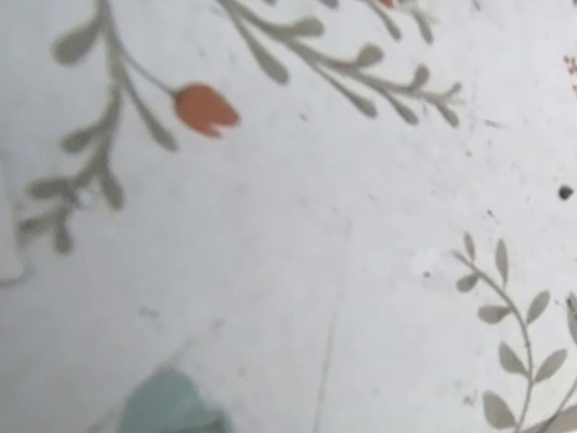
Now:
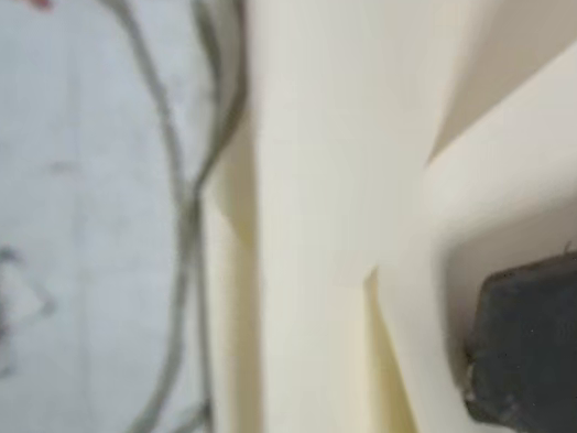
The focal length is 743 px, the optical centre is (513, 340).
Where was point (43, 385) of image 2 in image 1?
out of view
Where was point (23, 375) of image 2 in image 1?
out of view
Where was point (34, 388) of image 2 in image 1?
out of view
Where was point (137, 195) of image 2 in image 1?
out of view
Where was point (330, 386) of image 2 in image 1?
out of view
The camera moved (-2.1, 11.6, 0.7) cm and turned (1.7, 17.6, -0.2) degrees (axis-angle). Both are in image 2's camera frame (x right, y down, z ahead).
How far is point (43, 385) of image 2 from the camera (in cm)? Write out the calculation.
Same point in image 1: out of view, so can't triangulate
Depth by eye ≈ 5.9 cm
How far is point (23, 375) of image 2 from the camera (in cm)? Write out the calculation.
Same point in image 1: out of view, so can't triangulate
Depth by eye ≈ 5.8 cm
